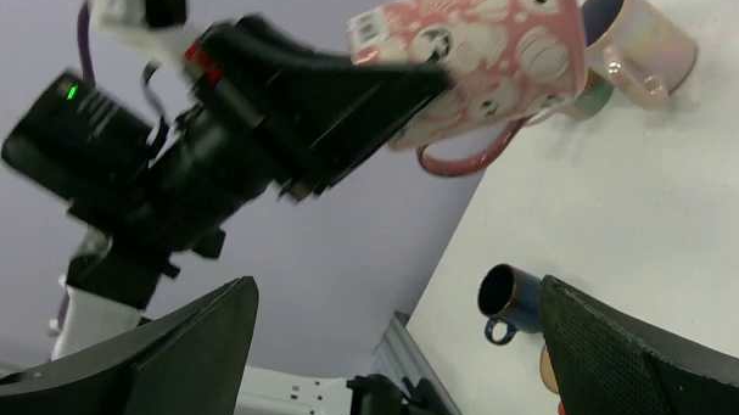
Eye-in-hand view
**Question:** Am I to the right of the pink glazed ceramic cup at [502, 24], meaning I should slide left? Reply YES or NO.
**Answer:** NO.

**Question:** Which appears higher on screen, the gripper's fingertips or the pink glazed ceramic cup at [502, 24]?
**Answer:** The pink glazed ceramic cup at [502, 24].

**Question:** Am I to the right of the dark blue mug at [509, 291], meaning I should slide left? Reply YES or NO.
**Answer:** NO.

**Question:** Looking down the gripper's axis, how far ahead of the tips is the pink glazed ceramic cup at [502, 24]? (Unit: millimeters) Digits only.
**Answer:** 130

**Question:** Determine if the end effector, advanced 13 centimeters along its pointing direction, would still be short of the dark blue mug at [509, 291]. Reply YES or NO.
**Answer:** YES.

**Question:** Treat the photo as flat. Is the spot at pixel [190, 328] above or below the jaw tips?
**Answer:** Below.

